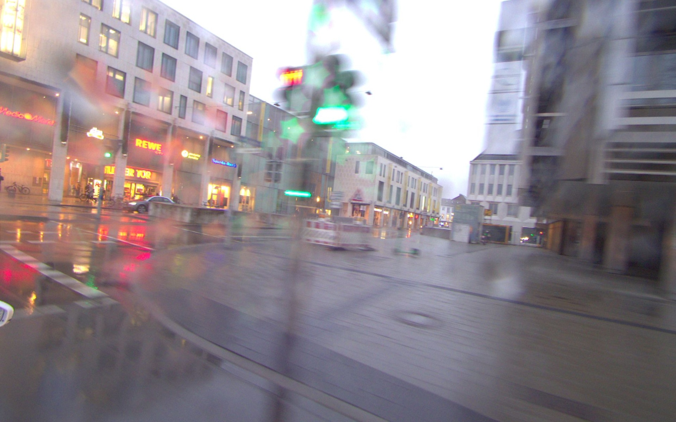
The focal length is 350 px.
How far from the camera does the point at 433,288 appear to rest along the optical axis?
26.1 feet

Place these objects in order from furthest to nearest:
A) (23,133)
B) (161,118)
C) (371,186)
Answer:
(371,186) > (161,118) > (23,133)

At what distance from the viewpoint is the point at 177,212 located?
18.5 m

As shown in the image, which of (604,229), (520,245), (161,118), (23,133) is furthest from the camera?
(520,245)

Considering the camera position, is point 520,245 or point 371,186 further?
point 371,186

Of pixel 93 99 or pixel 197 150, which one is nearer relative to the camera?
pixel 93 99

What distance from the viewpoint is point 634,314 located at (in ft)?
23.9

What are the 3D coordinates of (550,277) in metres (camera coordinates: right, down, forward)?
(7.17, 1.88, 11.80)

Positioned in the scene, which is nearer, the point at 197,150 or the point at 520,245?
the point at 197,150

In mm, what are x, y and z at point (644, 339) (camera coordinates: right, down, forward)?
(4874, 1824, 5549)

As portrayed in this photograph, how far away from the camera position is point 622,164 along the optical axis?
387 inches

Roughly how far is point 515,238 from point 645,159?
5163 cm

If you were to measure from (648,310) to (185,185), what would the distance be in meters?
46.0

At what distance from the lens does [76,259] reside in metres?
7.23

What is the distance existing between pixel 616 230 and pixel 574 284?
780cm

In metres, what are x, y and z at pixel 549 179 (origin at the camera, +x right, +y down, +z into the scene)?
(9.33, -1.77, 15.45)

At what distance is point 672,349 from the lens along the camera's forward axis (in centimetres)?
519

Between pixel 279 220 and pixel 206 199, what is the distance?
2186 centimetres

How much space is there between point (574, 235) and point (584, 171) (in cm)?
2315

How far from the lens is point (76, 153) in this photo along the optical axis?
34450 millimetres

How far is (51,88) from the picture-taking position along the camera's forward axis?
29304mm

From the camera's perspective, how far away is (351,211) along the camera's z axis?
72.7 meters

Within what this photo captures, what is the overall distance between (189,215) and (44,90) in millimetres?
24323
